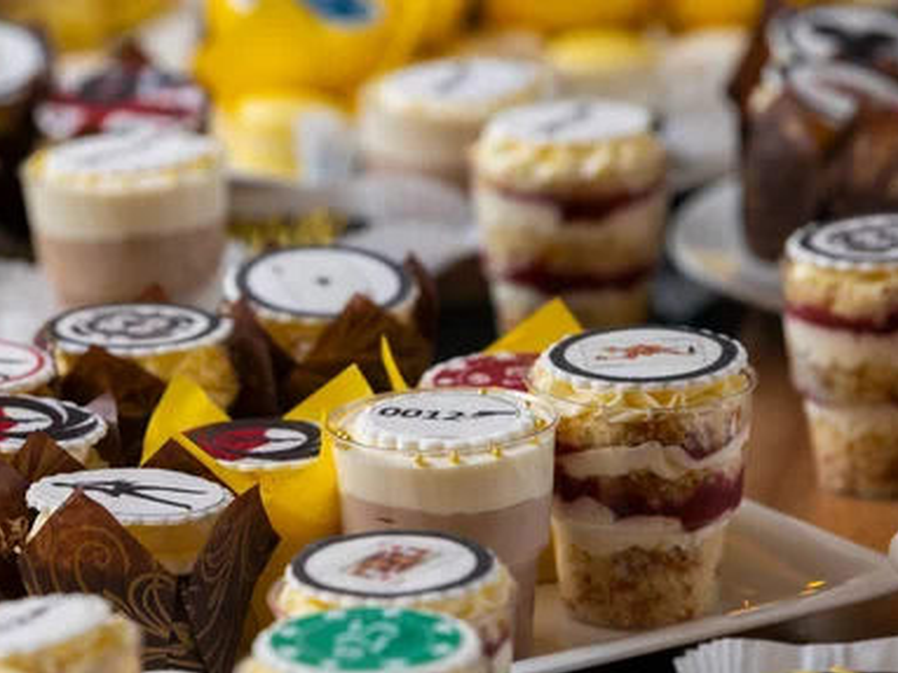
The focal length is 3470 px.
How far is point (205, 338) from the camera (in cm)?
108.1
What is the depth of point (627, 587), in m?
0.987
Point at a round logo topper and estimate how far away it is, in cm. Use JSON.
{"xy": [392, 566], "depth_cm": 88.7}
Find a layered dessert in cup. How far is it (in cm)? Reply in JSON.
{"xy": [645, 467], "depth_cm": 96.6}
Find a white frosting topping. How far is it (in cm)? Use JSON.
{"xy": [137, 495], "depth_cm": 96.0}
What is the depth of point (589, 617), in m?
0.999
